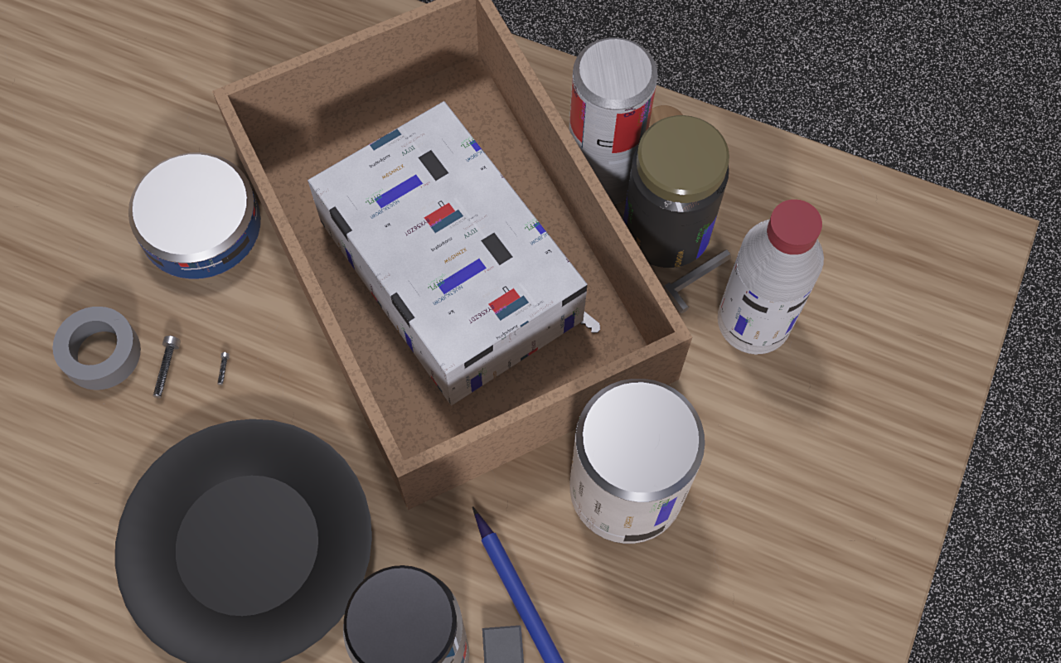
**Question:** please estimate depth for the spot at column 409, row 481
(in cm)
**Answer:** 77.1

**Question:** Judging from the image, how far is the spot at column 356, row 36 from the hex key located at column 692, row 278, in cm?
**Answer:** 28.4

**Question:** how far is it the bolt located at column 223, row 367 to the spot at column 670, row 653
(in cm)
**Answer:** 34.7

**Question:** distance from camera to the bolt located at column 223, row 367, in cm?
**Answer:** 85.3

